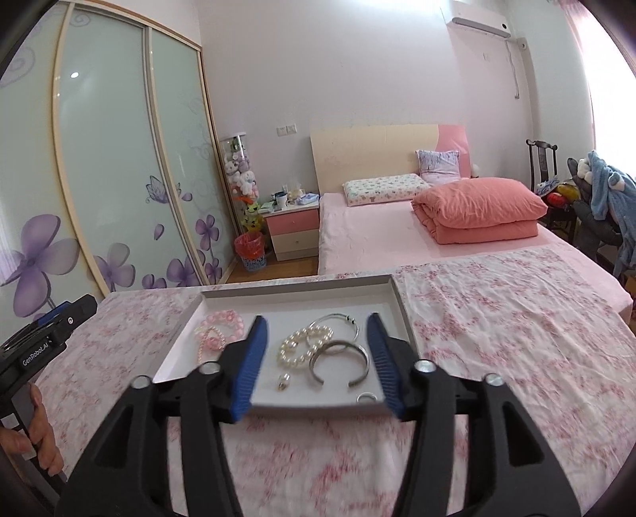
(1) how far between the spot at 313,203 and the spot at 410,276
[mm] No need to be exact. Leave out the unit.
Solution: 1614
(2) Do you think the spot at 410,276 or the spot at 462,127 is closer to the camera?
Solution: spot at 410,276
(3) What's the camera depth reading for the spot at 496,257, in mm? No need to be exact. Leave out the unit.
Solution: 390
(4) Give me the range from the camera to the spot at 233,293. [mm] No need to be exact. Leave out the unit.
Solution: 389
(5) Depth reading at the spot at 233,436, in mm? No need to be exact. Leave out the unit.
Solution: 190
